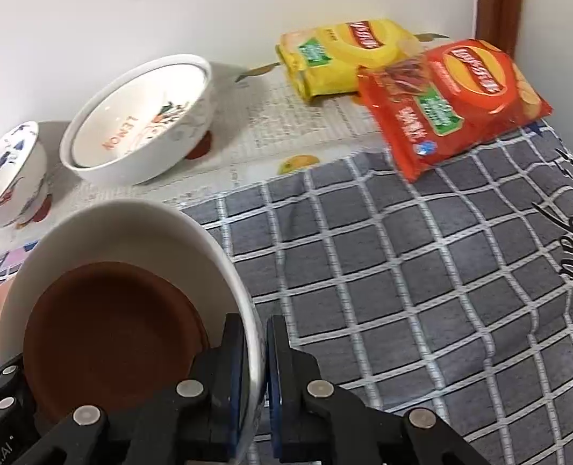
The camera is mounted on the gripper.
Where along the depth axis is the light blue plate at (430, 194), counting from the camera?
I'd need a view that shows the light blue plate, and this one doesn't.

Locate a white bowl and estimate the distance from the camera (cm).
(119, 228), 12.5 centimeters

